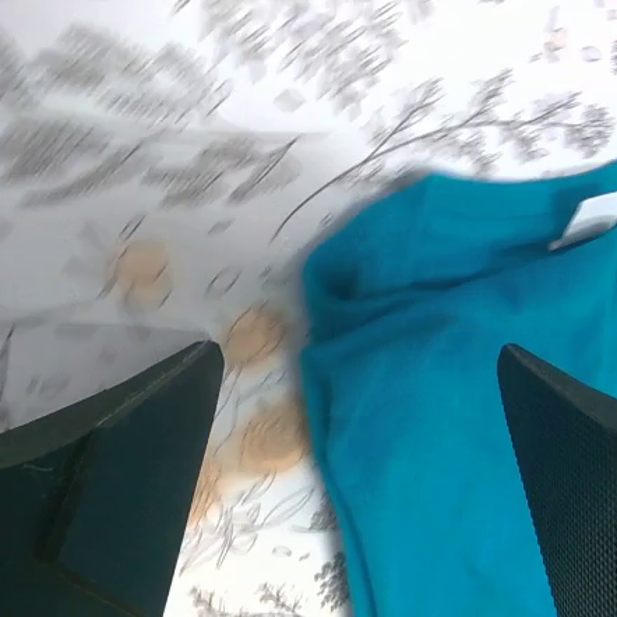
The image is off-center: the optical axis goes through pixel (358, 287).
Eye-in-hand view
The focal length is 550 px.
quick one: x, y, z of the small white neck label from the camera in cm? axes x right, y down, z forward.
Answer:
[8.7, -2.7, 19.7]
